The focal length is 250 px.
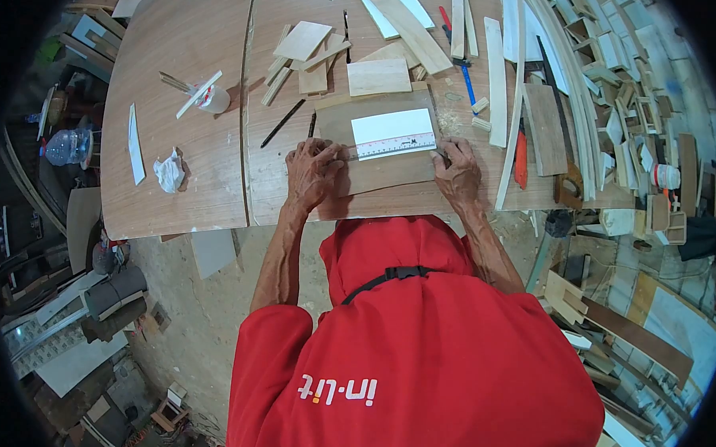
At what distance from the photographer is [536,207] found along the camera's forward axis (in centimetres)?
47.9

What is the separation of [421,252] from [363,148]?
0.746 ft

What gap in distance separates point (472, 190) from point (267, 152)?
0.425 m

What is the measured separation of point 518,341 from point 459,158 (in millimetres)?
307

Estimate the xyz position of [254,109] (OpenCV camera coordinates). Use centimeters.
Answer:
(-23.7, -26.4, 48.4)

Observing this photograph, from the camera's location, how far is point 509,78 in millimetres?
419

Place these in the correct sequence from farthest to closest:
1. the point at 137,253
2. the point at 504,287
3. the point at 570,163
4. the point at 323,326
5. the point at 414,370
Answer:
1. the point at 137,253
2. the point at 570,163
3. the point at 504,287
4. the point at 323,326
5. the point at 414,370

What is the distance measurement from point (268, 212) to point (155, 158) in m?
0.439

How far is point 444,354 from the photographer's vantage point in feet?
0.590

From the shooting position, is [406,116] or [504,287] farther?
[406,116]

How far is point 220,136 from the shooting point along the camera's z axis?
502 millimetres

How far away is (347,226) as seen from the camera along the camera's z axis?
55.4 centimetres

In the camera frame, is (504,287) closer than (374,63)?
Yes

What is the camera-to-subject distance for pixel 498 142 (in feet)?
1.485

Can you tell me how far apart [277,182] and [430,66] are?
41.0cm

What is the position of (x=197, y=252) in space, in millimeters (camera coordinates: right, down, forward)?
(-1092, 185, 1401)

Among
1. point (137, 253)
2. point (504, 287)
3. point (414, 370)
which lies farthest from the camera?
point (137, 253)

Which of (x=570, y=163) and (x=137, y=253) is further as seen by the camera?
(x=137, y=253)

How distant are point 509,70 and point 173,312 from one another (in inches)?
96.34

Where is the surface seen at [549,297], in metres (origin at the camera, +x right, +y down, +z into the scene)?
(1.329, 0.501, 1.258)

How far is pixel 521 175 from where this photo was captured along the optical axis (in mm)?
441

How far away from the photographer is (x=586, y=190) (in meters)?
0.436

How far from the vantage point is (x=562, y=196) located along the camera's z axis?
444 millimetres
